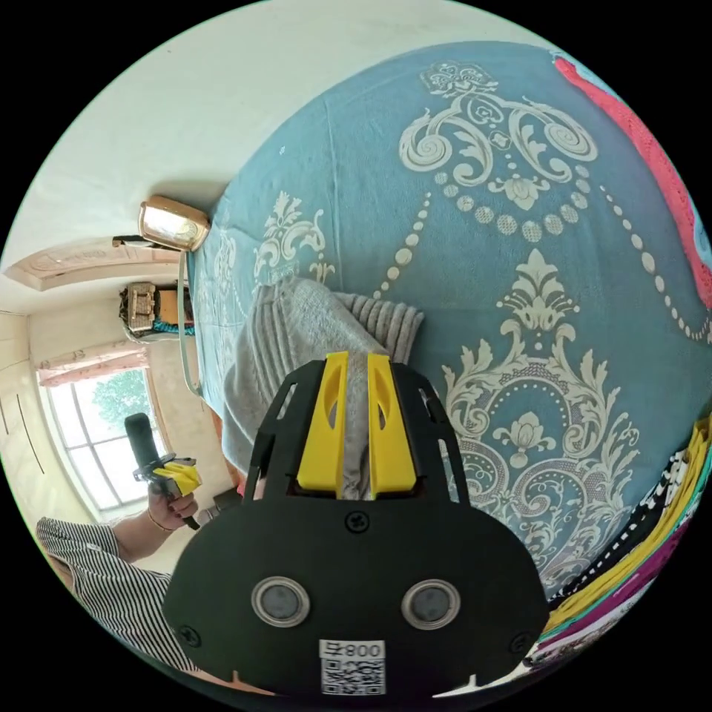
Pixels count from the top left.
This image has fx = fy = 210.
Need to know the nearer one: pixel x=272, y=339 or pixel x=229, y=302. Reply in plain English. Between pixel x=272, y=339 and pixel x=229, y=302, the one more in the foreground is pixel x=272, y=339.
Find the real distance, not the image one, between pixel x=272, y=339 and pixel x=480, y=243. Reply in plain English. The Euclidean distance from pixel x=272, y=339 to pixel x=480, y=243 measures 27.0 centimeters.
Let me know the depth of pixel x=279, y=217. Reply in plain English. The estimated depth of pixel x=279, y=217 from the camera is 34.8 centimeters.
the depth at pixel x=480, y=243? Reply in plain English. Pixel x=480, y=243 lies at roughly 16.1 centimeters from the camera.
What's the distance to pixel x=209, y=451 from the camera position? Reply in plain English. From where the picture was taken, pixel x=209, y=451 is about 280.4 centimeters away.
